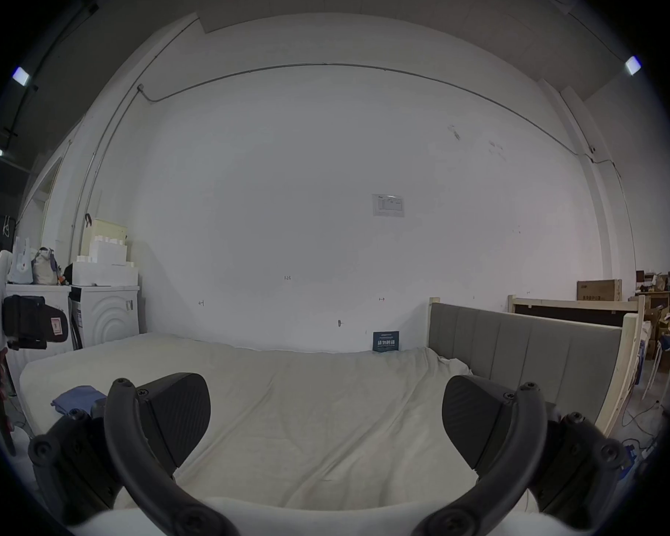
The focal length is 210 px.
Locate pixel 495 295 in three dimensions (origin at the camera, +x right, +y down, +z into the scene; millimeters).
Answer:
(1293, 211, 1365)

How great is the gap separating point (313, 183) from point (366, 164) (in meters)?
0.413

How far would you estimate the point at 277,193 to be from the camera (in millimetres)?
1359

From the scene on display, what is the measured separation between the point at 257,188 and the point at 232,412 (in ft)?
4.430

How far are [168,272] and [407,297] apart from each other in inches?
69.76

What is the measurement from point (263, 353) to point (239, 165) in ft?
4.410

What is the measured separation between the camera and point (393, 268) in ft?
4.408

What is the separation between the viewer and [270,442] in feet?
1.281

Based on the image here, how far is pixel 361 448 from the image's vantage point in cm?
38.7

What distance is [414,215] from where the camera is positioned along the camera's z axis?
138.5cm

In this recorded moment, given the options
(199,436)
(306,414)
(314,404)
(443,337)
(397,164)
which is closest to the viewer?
(199,436)

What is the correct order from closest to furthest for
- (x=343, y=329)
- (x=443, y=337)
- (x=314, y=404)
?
(x=314, y=404)
(x=443, y=337)
(x=343, y=329)

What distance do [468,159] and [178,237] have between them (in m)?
2.508

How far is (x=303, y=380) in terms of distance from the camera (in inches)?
30.82

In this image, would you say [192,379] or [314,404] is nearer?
[192,379]

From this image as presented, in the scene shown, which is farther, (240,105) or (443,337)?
(240,105)

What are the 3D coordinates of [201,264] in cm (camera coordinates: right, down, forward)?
(-94.8, -2.8, 129.4)

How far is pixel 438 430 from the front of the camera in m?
0.415

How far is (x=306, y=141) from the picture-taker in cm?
140.7

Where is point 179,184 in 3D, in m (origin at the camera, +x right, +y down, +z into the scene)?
(-1.287, -0.713, 1.342)

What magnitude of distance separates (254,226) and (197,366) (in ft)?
3.067

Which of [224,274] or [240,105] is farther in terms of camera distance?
[240,105]

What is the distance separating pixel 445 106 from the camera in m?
1.532
